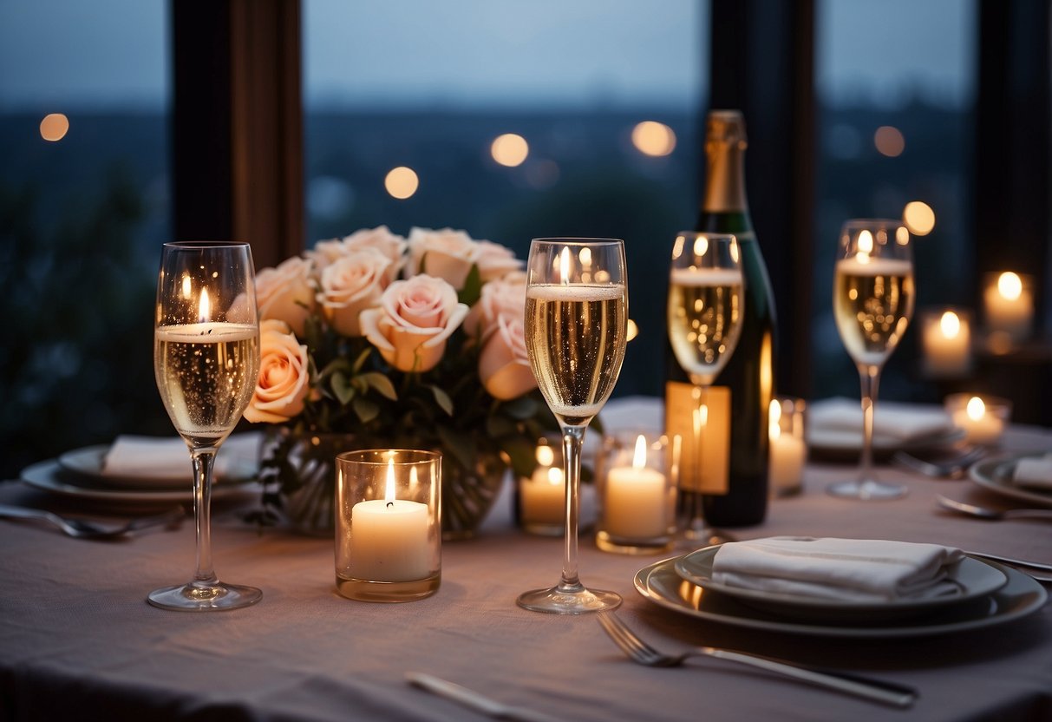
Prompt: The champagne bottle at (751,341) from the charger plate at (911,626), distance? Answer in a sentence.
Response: The vector from the champagne bottle at (751,341) to the charger plate at (911,626) has a length of 41.2 centimetres.

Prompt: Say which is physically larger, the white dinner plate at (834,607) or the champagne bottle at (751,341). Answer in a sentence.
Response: In the comparison of the champagne bottle at (751,341) and the white dinner plate at (834,607), the larger is the champagne bottle.

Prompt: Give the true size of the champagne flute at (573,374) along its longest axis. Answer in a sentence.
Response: The estimated length of the champagne flute at (573,374) is 23.7 centimetres.

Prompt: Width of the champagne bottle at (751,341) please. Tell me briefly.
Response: The champagne bottle at (751,341) is roughly 8.1 centimetres across.

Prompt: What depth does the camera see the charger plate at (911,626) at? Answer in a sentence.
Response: The camera depth at the charger plate at (911,626) is 104.8 centimetres.

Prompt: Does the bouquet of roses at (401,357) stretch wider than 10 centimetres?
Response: Yes.

